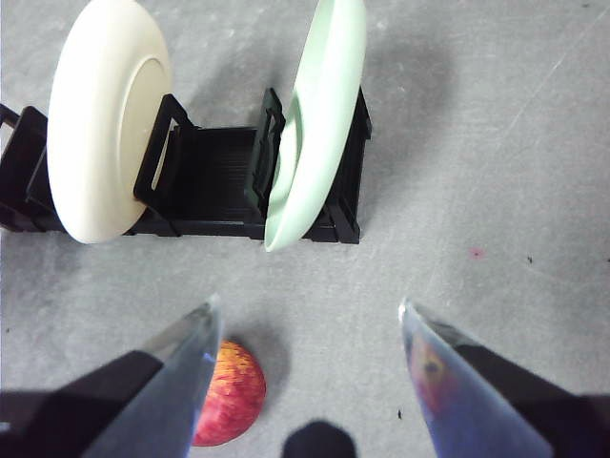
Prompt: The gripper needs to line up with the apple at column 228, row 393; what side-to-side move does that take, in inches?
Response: 2.2 inches left.

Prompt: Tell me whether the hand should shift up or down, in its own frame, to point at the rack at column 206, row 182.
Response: Down.

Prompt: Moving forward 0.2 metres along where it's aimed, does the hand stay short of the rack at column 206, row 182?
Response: Yes.

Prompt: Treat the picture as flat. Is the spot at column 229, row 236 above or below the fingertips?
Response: Above.

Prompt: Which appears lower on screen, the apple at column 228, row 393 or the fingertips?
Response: The apple at column 228, row 393.

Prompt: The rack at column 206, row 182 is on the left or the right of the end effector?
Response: Left.

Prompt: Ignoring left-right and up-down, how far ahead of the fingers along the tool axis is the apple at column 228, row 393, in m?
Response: 0.109 metres.

